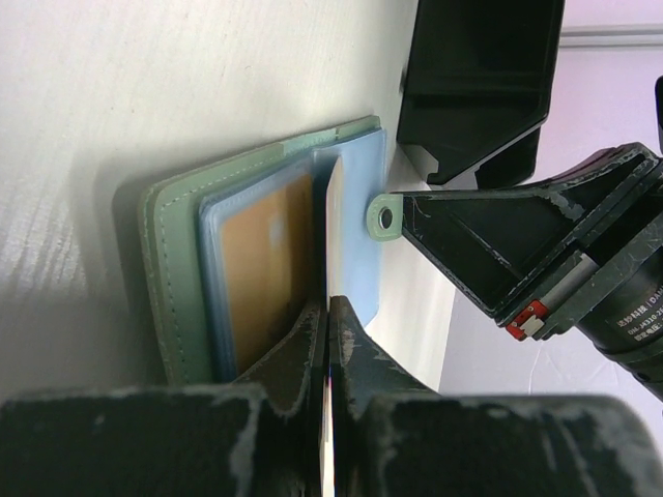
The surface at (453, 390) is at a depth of 72.6 centimetres.
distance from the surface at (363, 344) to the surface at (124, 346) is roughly 4.9 centimetres
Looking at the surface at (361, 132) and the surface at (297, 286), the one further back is the surface at (361, 132).
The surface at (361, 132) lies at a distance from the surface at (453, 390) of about 63.2 centimetres.
